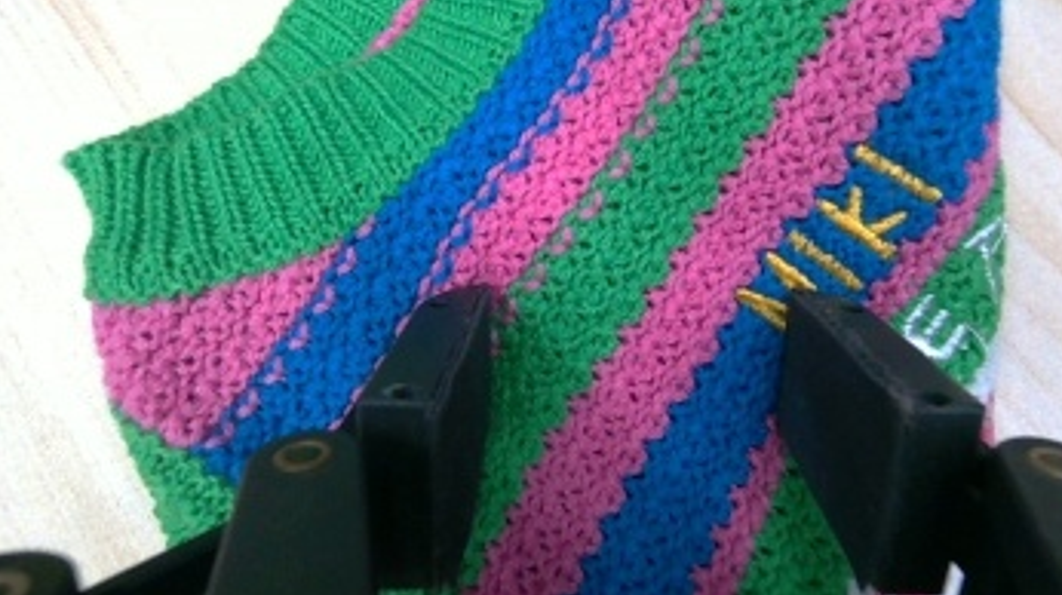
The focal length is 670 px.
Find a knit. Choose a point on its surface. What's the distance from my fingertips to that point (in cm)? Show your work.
Where the fingertips would meet: pixel (622, 327), depth ≈ 11.2 cm
Knit: pixel (639, 121), depth ≈ 9.1 cm
Ahead = object depth - fingertip depth = 9.1 - 11.2 = -2.1 cm
Right of the fingertips ≈ 0.1 cm
Down from the fingertips ≈ -2.9 cm
Distance = √(ahead² + right² + down²) = √((-2.1)² + 0.1² + (-2.9)²) = 3.6 cm
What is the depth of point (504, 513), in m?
0.087
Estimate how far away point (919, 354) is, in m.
0.072
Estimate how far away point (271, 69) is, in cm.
11.0
